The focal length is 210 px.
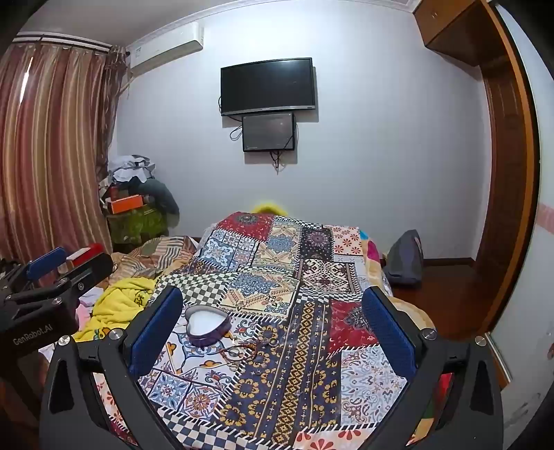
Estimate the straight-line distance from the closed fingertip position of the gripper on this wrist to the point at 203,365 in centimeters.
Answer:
31.1

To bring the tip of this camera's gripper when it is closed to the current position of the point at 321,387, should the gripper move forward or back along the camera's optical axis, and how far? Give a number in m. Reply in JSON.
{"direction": "forward", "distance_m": 0.137}

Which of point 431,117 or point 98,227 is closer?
point 431,117

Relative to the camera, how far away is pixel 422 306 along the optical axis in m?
1.191

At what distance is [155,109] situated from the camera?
5.327 feet

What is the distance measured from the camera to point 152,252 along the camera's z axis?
1194mm

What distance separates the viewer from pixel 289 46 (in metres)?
1.251

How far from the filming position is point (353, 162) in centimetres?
148.6

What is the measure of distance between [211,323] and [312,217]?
1400 mm

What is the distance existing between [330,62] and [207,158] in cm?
130.1

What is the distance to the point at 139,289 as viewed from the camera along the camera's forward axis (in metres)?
0.618

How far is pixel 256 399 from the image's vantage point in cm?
26.1

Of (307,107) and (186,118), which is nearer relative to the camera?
(307,107)

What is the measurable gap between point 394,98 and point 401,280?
4.590 ft

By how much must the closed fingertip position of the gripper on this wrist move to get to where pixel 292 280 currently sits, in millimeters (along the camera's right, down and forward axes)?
(68, 122, 518)

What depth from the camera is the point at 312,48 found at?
1224 millimetres

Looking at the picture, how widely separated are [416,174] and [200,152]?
5.953 ft

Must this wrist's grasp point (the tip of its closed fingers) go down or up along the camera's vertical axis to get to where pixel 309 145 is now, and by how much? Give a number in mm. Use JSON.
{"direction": "up", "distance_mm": 668}

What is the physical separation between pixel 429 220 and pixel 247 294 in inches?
68.81

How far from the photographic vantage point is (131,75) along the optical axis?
1518mm

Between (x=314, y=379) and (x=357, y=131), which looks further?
(x=357, y=131)

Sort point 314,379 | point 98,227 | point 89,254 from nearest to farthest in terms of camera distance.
1. point 314,379
2. point 89,254
3. point 98,227

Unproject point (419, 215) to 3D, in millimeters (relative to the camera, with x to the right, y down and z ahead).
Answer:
(1269, -113, 1489)

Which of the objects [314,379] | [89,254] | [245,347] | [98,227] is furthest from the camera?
[98,227]

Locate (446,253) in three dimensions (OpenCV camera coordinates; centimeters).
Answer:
(169.1, 23.7, 152.8)

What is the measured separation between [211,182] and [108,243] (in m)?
1.150

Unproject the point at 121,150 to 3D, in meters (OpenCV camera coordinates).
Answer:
(-1.642, -0.866, 1.825)
